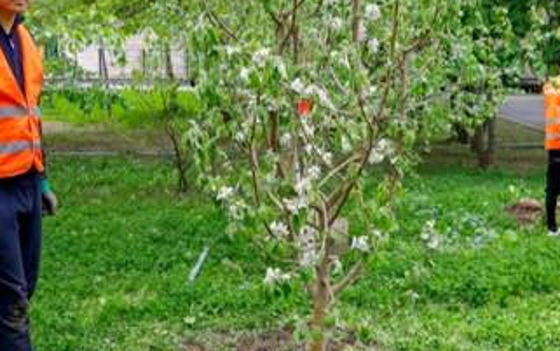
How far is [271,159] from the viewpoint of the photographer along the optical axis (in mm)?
3452

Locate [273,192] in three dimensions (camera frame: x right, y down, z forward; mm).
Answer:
(-22, 65, 3472)

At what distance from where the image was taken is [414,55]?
365 centimetres

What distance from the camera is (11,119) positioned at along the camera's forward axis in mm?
4387

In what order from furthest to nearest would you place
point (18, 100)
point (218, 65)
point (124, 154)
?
1. point (124, 154)
2. point (18, 100)
3. point (218, 65)

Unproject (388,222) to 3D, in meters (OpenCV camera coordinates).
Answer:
(0.39, 0.17, 3.32)

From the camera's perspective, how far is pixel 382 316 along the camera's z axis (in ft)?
21.0

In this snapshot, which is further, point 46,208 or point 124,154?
point 124,154

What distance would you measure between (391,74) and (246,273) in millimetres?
4407

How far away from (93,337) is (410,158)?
2.87m

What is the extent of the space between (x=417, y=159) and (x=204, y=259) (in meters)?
4.16

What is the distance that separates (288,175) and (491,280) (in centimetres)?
358

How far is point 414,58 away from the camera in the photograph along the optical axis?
3.67 metres

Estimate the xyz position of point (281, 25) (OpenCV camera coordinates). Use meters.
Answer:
(0.01, -0.58, 3.65)

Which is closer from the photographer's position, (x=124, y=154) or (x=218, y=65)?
(x=218, y=65)

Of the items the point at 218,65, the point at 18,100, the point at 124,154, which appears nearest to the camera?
the point at 218,65

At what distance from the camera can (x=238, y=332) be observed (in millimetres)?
6146

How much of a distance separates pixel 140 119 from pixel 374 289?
5.95 m

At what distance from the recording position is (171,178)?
12832 millimetres

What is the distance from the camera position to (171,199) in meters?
11.1

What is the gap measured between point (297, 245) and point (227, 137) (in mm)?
588

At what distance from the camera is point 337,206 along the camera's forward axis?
3.60 metres
